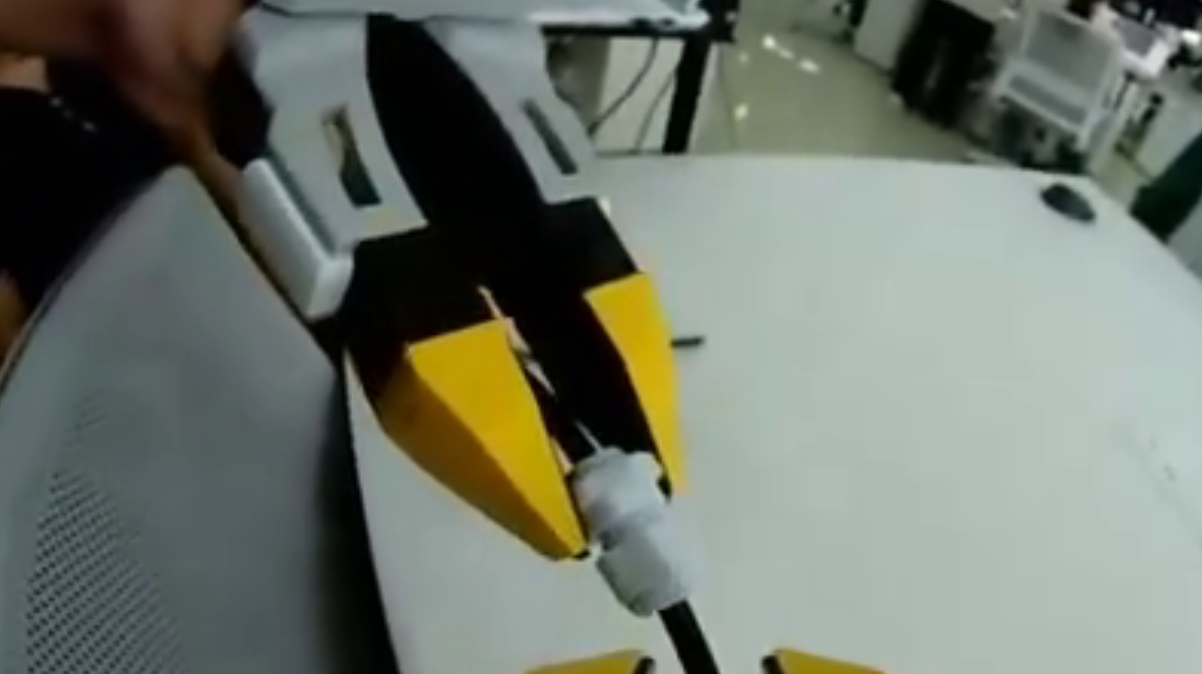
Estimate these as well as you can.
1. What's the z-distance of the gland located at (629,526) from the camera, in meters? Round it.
around 0.11 m
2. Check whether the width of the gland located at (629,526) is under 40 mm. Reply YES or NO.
YES
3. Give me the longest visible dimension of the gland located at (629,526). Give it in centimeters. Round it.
around 3 cm
